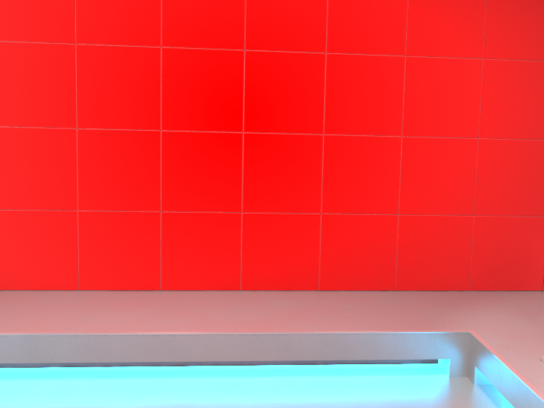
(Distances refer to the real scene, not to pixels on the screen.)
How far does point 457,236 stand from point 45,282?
2607 millimetres

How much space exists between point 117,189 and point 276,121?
1059 mm

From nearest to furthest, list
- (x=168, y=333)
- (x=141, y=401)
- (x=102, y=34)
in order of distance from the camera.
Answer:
(x=141, y=401), (x=168, y=333), (x=102, y=34)

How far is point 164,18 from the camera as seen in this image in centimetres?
388

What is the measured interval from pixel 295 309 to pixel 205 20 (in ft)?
5.91

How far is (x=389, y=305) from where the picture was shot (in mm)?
3869

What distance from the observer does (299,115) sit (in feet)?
13.1

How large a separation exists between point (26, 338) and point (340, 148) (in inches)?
81.7

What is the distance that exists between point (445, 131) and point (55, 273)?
2.59 metres

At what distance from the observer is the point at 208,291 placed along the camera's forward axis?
4112 mm

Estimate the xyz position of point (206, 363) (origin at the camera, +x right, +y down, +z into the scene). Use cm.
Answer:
(-35, 86, 357)

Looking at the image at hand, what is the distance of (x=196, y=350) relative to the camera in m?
3.35

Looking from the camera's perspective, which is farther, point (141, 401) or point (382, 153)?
point (382, 153)

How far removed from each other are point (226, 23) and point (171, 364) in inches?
79.0

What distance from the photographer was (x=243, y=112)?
398 cm

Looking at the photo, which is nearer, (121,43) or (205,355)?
(205,355)

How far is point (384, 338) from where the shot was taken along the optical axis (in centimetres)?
339

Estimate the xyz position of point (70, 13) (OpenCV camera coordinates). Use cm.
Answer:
(-119, -112, 386)

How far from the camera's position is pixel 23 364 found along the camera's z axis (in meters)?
3.52

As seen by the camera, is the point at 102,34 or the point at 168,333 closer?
the point at 168,333

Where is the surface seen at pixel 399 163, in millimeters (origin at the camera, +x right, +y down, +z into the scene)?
(809, -257, 4076)

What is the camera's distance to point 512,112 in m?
4.07

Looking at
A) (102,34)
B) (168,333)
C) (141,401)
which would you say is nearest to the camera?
(141,401)
